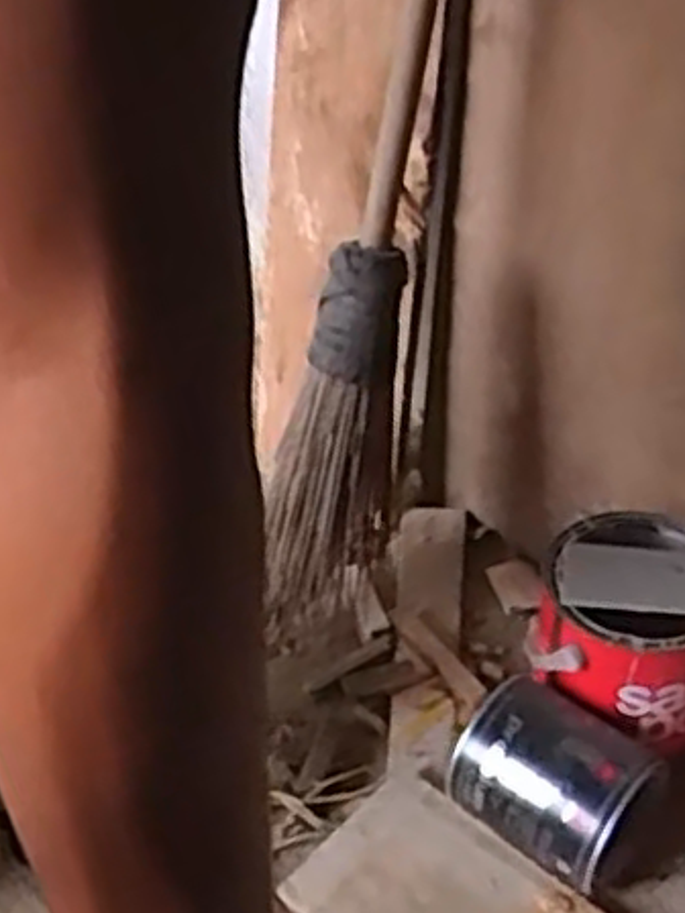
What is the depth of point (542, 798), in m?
0.856
